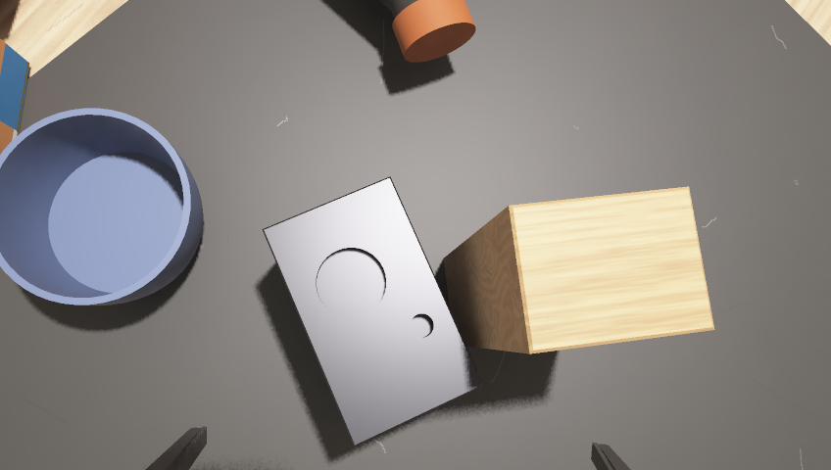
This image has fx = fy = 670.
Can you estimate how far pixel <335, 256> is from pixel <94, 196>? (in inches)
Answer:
5
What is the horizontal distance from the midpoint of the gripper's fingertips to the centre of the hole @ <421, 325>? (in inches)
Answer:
1
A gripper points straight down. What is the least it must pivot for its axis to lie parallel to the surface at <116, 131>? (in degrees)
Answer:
5
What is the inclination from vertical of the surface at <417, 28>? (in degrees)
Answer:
52
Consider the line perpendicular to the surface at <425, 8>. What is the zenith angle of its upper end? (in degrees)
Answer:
16
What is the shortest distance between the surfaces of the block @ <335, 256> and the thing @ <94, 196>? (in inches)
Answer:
1
